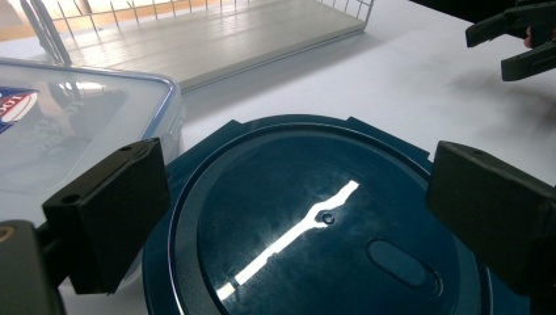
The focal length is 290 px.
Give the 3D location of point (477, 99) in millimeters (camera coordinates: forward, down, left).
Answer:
(341, -71, -242)

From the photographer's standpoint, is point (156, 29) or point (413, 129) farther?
point (156, 29)

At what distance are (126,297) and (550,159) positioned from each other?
37.5 cm

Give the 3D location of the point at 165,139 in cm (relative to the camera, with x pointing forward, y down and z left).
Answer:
(16.1, -1.0, 6.4)

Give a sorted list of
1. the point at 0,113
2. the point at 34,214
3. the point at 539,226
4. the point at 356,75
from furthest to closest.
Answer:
the point at 356,75, the point at 0,113, the point at 34,214, the point at 539,226

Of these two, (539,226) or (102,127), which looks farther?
(102,127)

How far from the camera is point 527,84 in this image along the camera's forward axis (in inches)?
14.87

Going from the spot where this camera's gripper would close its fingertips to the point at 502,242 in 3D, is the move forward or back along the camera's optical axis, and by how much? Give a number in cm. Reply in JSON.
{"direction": "back", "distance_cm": 4.0}

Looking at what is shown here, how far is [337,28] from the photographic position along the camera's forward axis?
413 mm

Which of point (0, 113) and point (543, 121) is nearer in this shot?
point (0, 113)

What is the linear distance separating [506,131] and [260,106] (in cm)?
26.3

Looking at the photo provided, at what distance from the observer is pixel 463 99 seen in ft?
1.11

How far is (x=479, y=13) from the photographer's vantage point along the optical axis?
63.8 centimetres

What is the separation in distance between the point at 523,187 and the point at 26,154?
0.608 feet

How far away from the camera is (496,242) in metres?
0.07

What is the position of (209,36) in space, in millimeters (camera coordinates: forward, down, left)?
(362, -155, 88)

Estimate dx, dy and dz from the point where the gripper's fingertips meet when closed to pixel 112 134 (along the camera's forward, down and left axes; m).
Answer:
(0.039, -0.007, 0.091)

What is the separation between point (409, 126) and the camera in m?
0.29

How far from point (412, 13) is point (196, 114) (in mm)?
484

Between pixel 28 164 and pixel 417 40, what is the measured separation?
19.64 inches

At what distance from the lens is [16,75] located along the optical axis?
0.564ft

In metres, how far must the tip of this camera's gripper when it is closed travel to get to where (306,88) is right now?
0.23

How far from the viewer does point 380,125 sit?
0.29m

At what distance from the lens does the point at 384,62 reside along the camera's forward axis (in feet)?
1.26

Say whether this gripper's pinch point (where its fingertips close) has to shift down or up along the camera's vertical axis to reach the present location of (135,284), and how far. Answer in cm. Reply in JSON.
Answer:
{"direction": "down", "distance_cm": 7.5}

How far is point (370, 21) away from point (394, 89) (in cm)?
21.2

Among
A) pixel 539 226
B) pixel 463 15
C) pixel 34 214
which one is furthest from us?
pixel 463 15
